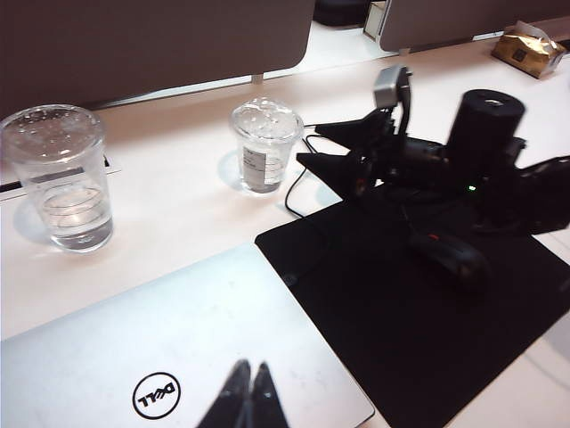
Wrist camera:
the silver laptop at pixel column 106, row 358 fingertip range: 33 centimeters.
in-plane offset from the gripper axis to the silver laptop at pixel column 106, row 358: Left: 16 centimeters and down: 22 centimeters.
